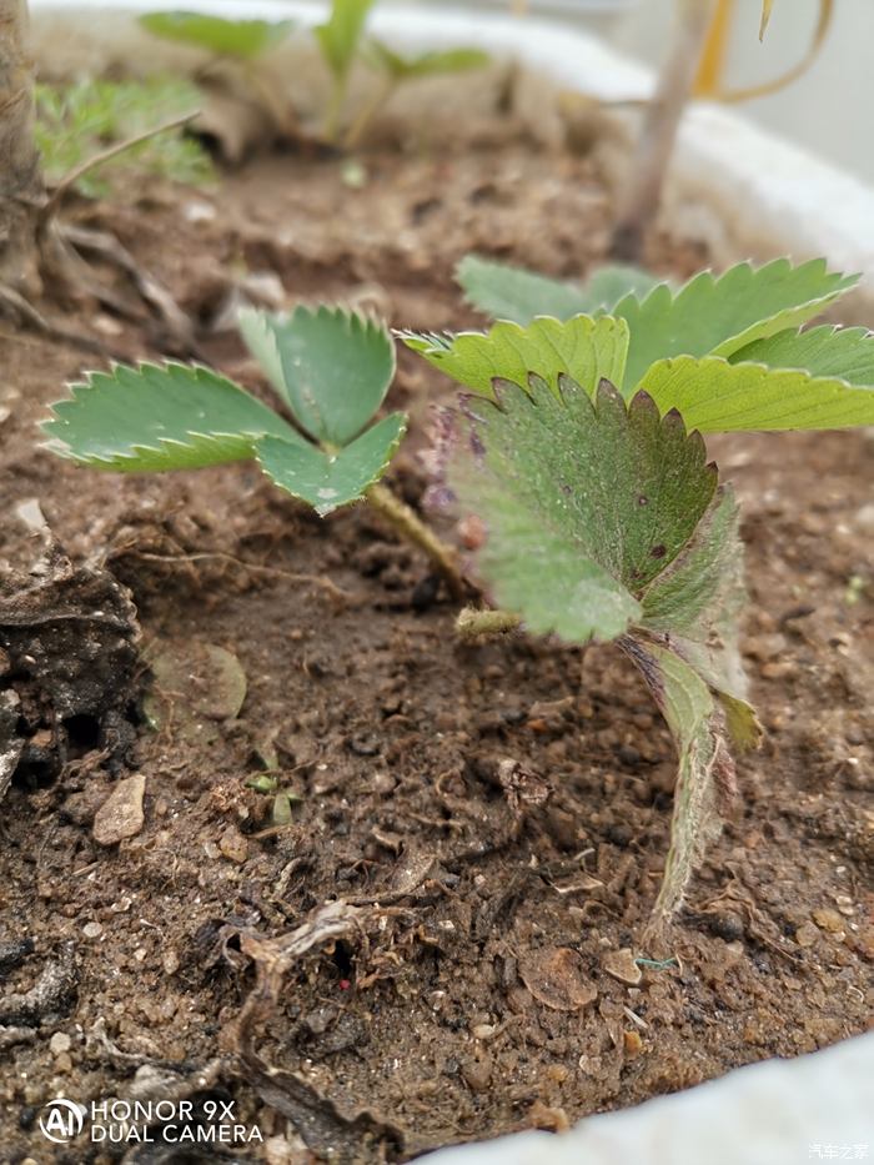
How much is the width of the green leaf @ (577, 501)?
3.6 cm
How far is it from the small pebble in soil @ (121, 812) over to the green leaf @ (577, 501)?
7.6 cm
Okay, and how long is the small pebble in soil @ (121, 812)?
1.1 cm
